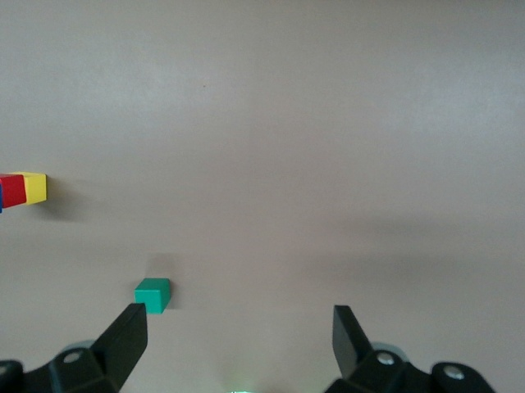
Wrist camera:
If this image were projected onto a thin translucent screen, which side of the green cube at pixel [152, 292] would the yellow block at pixel [35, 182] seem to be on, left or right, to someone standing beside the projector?
[A] right [B] left
B
If this photo were mirrored left-to-right, would the green cube at pixel [152, 292] then appear to the left of the yellow block at pixel [35, 182]?
[A] no [B] yes
B
